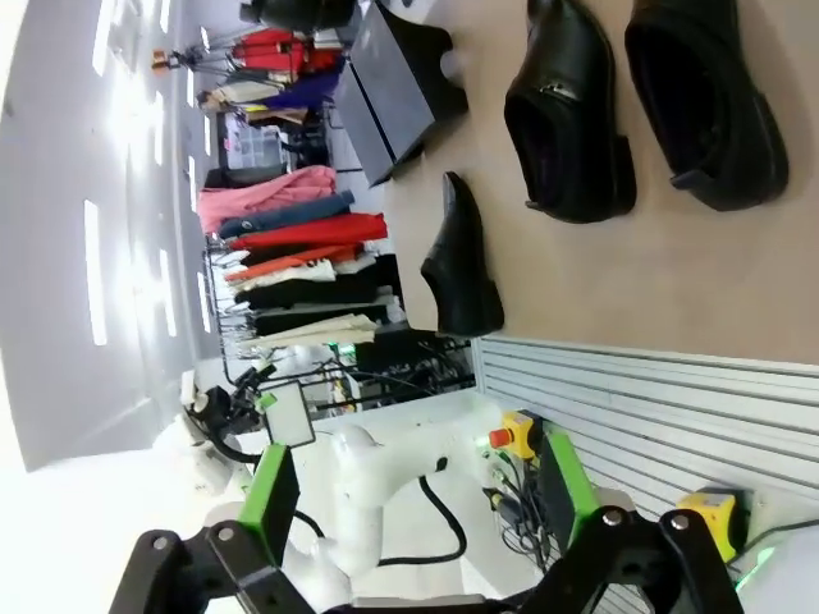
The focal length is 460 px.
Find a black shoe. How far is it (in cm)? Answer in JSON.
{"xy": [453, 269], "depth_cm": 67.6}
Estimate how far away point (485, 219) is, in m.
0.696
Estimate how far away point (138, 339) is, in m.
4.078
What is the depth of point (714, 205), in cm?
25.3
